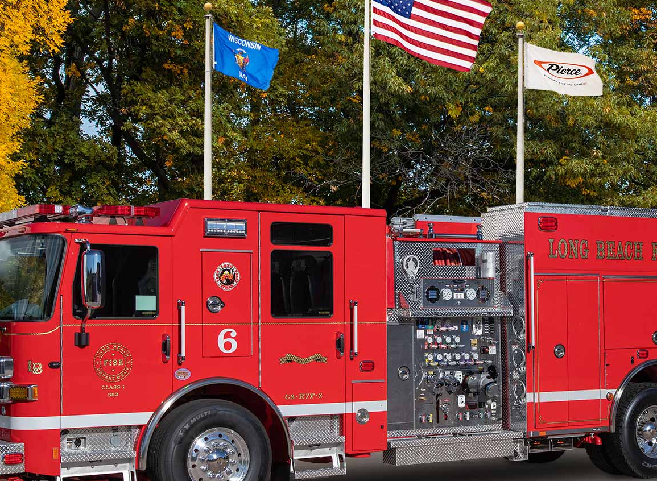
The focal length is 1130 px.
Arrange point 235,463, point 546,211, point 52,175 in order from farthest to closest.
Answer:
point 52,175
point 546,211
point 235,463

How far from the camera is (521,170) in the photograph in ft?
52.5

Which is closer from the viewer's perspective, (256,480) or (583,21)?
(256,480)

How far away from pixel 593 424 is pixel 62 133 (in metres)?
19.6

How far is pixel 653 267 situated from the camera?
40.8ft

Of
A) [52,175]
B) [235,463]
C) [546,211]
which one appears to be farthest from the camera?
[52,175]

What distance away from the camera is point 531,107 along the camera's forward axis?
27.9m

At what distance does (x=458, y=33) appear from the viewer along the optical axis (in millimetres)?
17446

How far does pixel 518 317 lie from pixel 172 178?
20.5 m

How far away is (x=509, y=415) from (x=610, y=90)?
67.4ft

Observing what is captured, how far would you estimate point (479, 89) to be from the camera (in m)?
27.7

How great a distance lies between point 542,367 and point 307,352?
105 inches

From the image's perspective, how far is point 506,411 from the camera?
1158cm

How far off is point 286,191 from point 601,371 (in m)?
19.3

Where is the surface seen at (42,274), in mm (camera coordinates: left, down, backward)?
(2369, 281, -9491)

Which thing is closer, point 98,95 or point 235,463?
point 235,463

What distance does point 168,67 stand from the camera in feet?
97.5

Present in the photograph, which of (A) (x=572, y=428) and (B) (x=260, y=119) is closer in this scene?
(A) (x=572, y=428)

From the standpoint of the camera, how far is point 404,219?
37.1ft

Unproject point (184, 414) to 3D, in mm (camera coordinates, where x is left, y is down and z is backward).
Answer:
(1225, 1482, -9785)

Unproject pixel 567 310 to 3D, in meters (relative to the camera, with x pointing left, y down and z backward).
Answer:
(-2.50, 0.73, -11.81)

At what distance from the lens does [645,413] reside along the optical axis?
12.4m

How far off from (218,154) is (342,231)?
1726 cm
